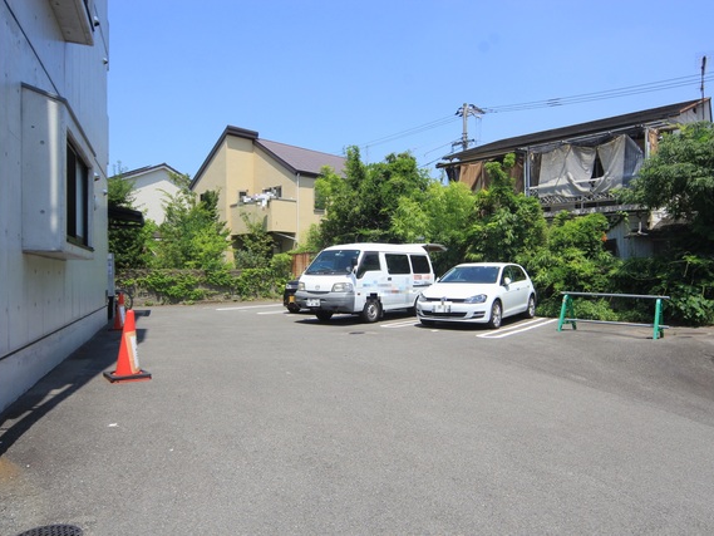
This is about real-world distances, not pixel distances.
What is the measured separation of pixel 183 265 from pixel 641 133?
18.0 meters

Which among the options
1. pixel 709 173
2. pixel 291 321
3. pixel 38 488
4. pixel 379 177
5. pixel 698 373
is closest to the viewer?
pixel 38 488

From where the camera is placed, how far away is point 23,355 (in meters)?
6.25

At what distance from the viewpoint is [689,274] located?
1314cm

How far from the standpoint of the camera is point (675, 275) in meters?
13.3

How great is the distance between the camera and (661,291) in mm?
13397

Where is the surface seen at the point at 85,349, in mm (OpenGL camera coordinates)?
(-4802, -1445, -10014)

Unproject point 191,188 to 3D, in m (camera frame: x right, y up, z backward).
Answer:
(-10.36, 4.95, -35.18)

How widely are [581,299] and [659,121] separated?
272 inches

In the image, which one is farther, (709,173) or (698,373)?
(709,173)

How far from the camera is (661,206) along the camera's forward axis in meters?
13.5

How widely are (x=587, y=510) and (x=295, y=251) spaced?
22.8m

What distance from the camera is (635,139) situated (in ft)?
59.7

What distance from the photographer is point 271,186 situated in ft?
104

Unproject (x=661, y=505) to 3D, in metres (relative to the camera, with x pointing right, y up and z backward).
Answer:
(2.04, -1.59, -3.67)

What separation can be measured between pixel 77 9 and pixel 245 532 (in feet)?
26.1

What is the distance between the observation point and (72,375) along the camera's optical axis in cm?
745

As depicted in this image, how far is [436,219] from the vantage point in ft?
63.3

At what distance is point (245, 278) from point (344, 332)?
38.2ft

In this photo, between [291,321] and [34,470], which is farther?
[291,321]

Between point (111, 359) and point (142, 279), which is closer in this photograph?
point (111, 359)

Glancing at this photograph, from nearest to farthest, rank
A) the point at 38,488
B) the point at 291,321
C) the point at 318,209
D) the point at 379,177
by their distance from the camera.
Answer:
the point at 38,488 → the point at 291,321 → the point at 379,177 → the point at 318,209

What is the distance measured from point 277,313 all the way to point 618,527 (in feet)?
49.1
